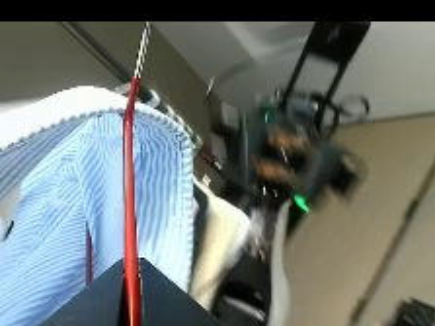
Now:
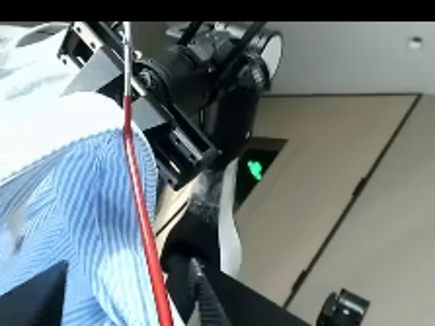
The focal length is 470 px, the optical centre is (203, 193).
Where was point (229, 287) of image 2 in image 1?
on the gripper
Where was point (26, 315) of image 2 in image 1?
on the gripper
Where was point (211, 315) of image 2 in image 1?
on the gripper
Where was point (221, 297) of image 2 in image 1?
on the gripper
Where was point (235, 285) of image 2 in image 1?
on the gripper
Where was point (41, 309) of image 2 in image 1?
on the gripper
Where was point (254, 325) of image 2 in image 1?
on the gripper
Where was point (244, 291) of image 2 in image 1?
on the gripper
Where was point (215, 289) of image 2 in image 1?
on the gripper
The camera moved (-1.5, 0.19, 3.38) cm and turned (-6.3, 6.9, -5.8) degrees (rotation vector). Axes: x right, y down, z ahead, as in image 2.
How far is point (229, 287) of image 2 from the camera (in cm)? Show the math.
In image 1: it moves with the camera, so can't triangulate
Depth ≈ 13.5 cm
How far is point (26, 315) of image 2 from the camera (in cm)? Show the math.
In image 1: it moves with the camera, so can't triangulate
Depth ≈ 11.6 cm
